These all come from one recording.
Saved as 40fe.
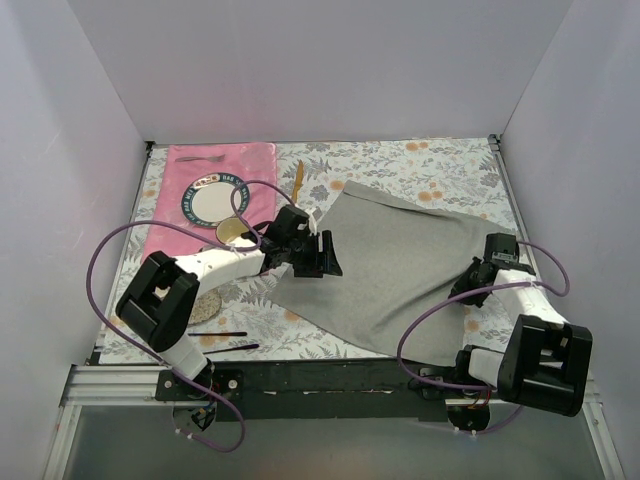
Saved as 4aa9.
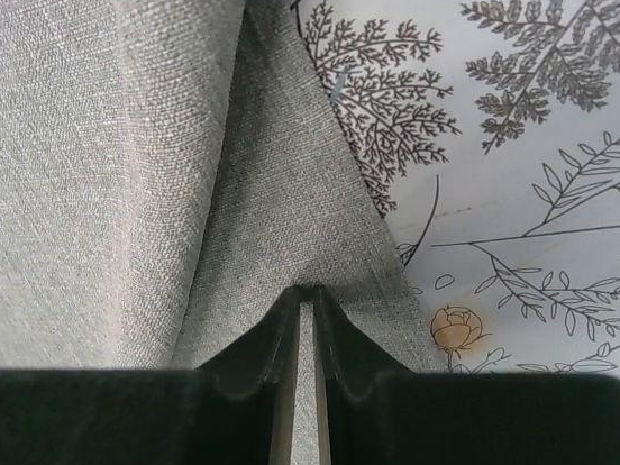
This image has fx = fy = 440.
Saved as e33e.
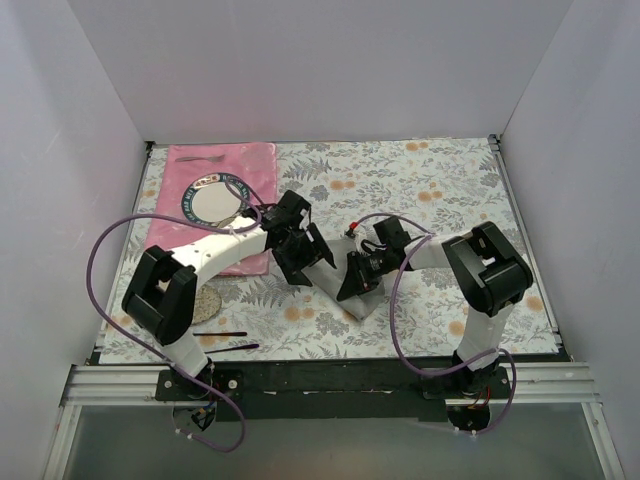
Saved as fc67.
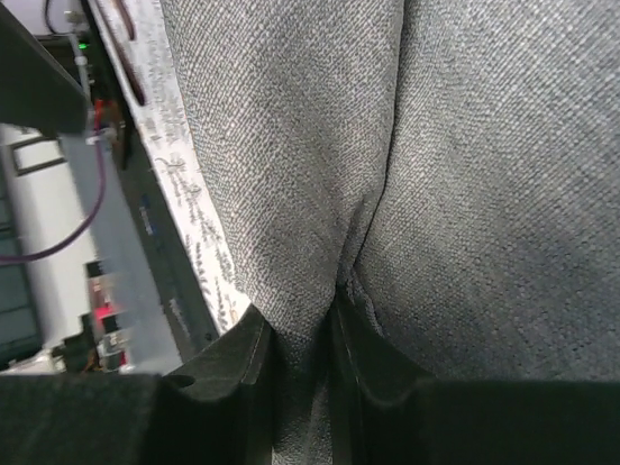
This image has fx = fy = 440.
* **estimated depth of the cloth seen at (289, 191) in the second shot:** 13.1 centimeters
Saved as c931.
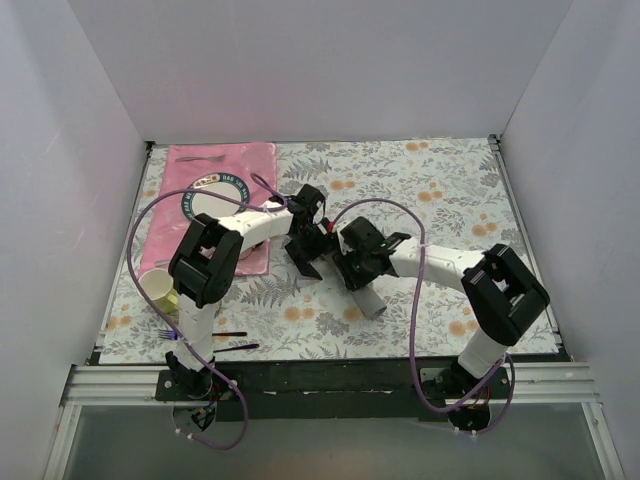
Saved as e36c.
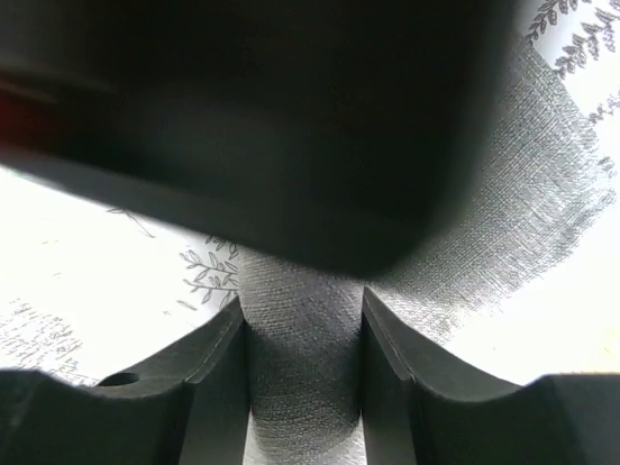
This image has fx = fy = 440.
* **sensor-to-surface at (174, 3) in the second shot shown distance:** 9.7 centimeters
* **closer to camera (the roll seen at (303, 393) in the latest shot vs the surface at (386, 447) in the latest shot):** the surface at (386, 447) in the latest shot
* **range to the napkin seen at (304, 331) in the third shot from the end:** 10.6 centimeters
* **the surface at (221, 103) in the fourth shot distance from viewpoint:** 9.2 centimeters
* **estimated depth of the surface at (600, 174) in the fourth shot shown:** 7.8 centimeters
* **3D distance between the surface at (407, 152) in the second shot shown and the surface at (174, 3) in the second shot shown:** 6.5 centimeters
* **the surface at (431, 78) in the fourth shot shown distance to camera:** 10.4 centimeters
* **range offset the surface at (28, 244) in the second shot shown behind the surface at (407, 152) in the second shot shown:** 6.6 centimeters
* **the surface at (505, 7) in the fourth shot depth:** 8.6 centimeters
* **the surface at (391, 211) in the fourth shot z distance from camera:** 12.3 centimeters
